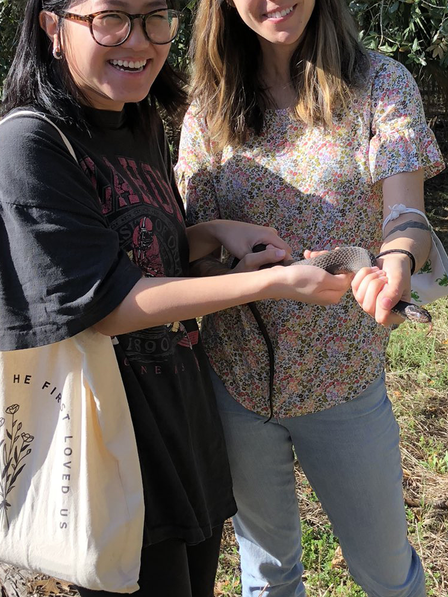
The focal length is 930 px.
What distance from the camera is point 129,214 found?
171cm

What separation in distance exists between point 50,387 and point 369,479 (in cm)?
84

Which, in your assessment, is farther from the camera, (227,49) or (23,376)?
(227,49)

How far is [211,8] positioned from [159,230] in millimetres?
597

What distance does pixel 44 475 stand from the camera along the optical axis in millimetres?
1620

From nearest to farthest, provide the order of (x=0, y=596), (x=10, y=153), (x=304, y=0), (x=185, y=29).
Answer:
1. (x=10, y=153)
2. (x=304, y=0)
3. (x=0, y=596)
4. (x=185, y=29)

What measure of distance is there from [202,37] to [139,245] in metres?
0.62

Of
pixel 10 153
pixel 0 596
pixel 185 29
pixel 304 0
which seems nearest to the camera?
pixel 10 153

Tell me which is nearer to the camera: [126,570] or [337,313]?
[126,570]

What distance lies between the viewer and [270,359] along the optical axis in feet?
6.66

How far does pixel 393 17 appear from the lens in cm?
477

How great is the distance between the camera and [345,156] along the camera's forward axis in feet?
6.40

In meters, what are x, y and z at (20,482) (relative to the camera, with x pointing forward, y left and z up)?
(1.63, 0.34, -0.30)

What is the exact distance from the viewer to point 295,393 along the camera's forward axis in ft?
6.68

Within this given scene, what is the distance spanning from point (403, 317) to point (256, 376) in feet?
1.47

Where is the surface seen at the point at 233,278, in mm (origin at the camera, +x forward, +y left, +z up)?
(1570, -16, 35)

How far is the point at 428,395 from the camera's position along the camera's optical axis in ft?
14.2

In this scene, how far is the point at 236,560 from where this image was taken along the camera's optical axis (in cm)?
330

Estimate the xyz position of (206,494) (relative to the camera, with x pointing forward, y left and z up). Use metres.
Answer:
(1.88, 0.03, -0.38)

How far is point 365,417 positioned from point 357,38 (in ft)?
2.78

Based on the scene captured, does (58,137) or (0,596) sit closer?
(58,137)

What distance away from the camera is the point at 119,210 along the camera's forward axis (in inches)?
67.0

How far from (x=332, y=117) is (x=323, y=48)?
0.15m
